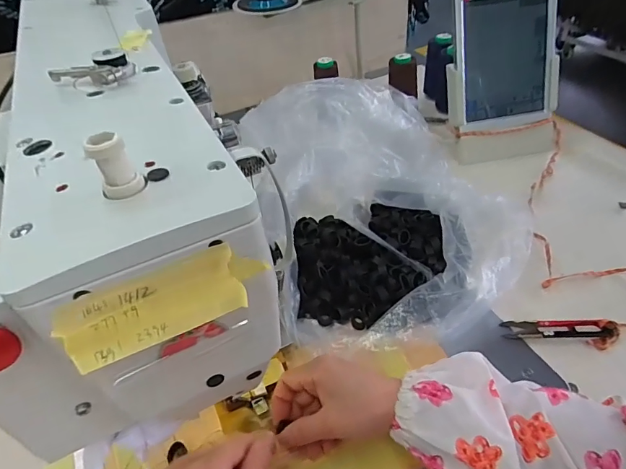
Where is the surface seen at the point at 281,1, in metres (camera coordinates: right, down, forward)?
(-0.057, -0.437, 0.805)

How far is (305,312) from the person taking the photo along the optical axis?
459 millimetres

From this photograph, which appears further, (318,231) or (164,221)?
(318,231)

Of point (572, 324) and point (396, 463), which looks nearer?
point (396, 463)

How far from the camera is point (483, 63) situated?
1.948 ft

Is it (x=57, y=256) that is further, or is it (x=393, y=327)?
(x=393, y=327)

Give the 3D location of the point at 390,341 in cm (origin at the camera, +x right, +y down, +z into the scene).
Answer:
(7.8, 10.6, 41.9)

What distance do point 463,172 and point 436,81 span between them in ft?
0.747

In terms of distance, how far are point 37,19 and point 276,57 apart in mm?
556

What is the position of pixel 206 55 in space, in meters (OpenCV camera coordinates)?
(-0.244, -0.419, 1.019)

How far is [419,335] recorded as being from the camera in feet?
1.358

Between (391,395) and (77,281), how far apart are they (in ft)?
0.767

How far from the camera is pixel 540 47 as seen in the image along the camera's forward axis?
23.39 inches

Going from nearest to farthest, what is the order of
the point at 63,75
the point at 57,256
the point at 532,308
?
the point at 57,256, the point at 63,75, the point at 532,308

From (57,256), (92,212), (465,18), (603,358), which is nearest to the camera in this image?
(57,256)

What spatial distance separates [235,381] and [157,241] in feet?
0.427

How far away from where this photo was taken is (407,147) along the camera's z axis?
492 millimetres

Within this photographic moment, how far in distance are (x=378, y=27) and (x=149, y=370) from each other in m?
1.157

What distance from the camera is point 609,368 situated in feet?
1.258

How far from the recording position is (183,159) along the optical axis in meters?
0.241

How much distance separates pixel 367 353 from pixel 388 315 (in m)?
0.043

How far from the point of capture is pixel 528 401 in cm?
30.1

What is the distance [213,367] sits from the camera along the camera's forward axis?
0.868 feet
